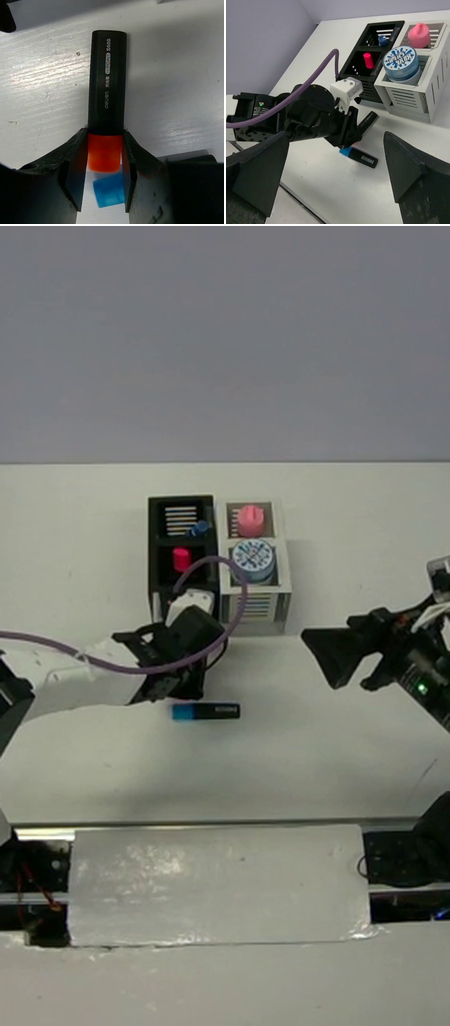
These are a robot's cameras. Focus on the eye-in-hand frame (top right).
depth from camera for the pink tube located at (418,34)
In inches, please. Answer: Around 14.7 in.
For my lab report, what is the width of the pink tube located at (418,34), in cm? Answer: Best guess: 4.4 cm.
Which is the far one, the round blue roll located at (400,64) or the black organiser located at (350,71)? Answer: My answer is the black organiser.
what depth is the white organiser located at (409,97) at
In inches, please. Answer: Looks like 15.3 in.
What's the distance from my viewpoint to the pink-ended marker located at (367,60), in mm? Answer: Approximately 454 mm.
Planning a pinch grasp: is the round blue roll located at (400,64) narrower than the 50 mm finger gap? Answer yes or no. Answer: no
